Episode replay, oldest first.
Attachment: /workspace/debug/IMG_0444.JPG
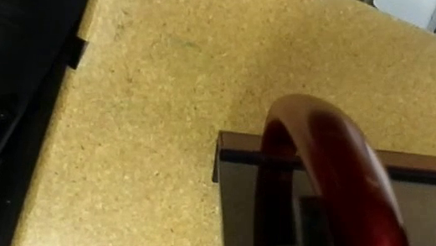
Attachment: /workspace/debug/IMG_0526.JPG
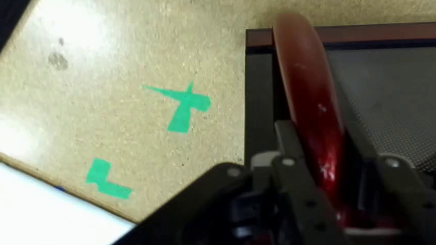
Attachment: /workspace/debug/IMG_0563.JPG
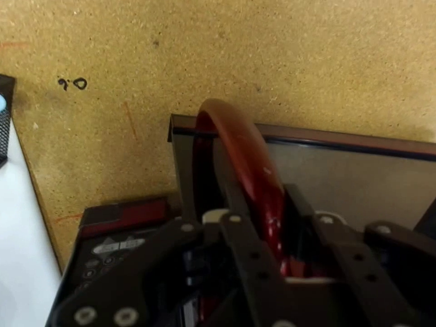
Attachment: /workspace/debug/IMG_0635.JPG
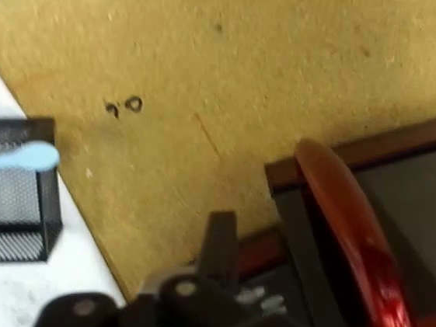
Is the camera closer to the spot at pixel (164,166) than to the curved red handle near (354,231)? No.
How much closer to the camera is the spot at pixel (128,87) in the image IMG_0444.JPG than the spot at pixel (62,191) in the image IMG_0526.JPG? 121 millimetres.
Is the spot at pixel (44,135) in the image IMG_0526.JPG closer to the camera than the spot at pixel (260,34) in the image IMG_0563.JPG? No.
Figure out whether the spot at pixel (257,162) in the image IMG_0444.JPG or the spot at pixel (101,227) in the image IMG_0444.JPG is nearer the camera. The spot at pixel (257,162) in the image IMG_0444.JPG.
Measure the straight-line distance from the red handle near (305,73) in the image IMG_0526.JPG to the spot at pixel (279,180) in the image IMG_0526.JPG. Around 65 millimetres.
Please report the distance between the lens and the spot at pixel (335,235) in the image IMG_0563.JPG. Around 119 millimetres.
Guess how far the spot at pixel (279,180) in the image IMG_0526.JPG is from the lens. Around 115 millimetres.
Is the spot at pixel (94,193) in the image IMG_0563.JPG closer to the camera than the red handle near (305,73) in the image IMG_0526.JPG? No.
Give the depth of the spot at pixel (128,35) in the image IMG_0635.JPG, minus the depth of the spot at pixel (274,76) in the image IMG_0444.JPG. 63 millimetres.
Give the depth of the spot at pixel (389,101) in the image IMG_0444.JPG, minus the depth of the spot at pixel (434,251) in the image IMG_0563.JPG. 291 millimetres.
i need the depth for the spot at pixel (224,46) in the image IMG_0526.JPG Around 395 millimetres.
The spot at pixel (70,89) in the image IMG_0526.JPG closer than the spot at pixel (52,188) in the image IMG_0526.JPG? Yes.
